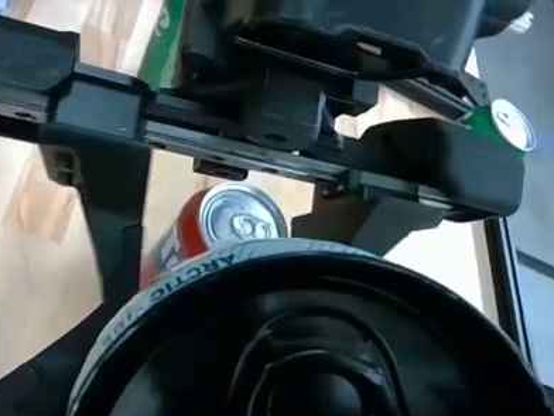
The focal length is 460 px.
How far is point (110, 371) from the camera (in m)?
0.06
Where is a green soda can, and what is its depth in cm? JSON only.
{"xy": [496, 120], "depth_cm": 40.8}
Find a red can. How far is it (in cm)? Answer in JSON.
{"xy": [231, 214], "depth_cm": 25.1}
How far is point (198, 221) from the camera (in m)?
0.24
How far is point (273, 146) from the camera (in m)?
0.15
